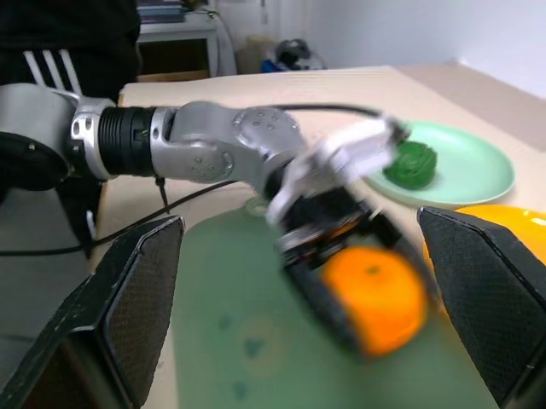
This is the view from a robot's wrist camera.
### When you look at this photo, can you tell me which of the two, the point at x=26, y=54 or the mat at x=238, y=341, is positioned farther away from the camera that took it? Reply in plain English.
Seen from the camera, of the point at x=26, y=54 and the mat at x=238, y=341 the further one is the point at x=26, y=54.

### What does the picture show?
A silver and black robot arm holds a round orange object over a green surface on a table, with dishes nearby.

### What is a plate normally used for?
A plate is normally used for holding or serving food.

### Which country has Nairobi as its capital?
Kenya

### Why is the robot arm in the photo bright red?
The robot arm isn't red; it is silver-grey and black.

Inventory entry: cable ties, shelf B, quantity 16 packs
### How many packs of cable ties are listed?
The entry lists 16 packs of cable ties.

